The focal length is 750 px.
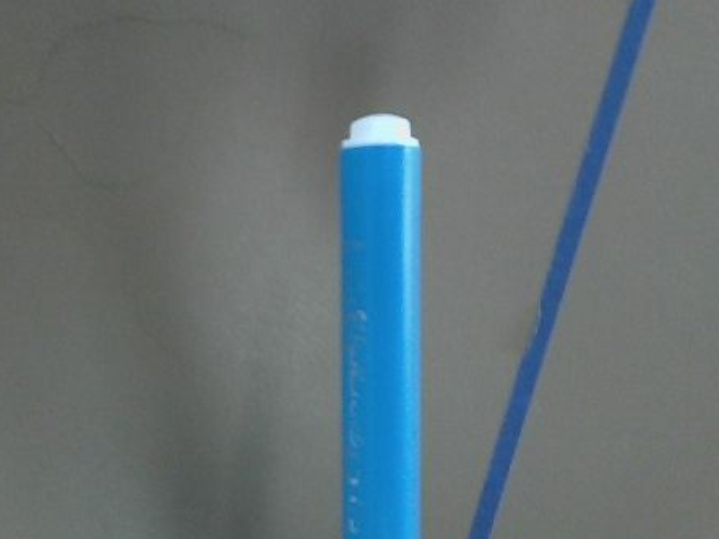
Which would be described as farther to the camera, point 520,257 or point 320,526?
point 320,526

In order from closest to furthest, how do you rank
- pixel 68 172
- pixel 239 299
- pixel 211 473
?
pixel 68 172 < pixel 239 299 < pixel 211 473

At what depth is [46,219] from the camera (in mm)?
299

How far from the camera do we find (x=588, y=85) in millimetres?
311

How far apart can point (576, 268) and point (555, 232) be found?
1.9 centimetres

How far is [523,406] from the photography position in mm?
349

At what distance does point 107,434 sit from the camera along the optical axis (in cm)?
32.9

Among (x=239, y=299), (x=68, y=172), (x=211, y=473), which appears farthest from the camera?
(x=211, y=473)

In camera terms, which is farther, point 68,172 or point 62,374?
point 62,374

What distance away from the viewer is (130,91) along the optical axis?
0.949 feet

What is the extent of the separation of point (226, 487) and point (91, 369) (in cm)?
8.2

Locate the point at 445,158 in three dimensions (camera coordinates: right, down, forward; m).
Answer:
(0.036, -0.046, 0.312)

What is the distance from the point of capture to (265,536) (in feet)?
1.159

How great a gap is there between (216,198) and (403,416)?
0.162m

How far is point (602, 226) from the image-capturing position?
32.9cm

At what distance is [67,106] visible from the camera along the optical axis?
288 millimetres

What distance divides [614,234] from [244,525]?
0.213 m

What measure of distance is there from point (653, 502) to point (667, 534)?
21mm

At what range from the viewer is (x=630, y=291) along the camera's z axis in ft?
1.113

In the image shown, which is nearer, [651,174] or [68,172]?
[68,172]

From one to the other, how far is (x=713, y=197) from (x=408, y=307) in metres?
0.218

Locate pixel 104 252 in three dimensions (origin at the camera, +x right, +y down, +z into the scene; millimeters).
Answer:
(-106, -7, 306)

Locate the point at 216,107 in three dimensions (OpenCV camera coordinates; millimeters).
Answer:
(-57, -65, 295)
